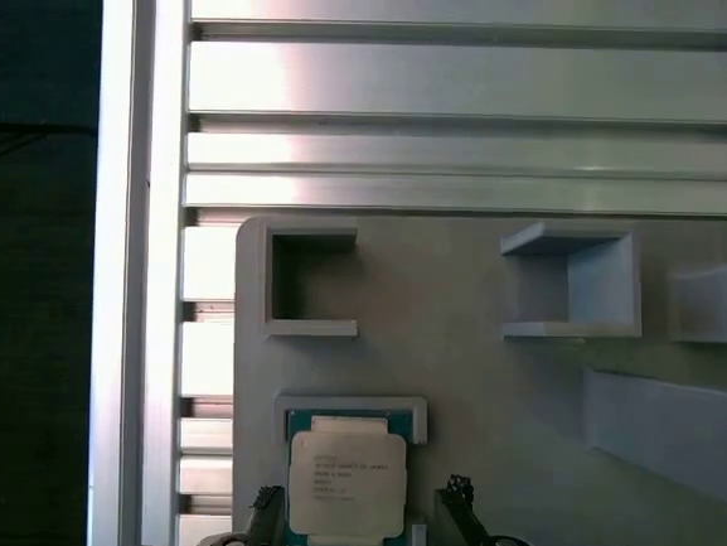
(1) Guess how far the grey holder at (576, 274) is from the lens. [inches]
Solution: Approx. 7.7 inches
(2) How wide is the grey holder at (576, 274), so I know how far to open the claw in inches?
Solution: Approx. 1.9 inches
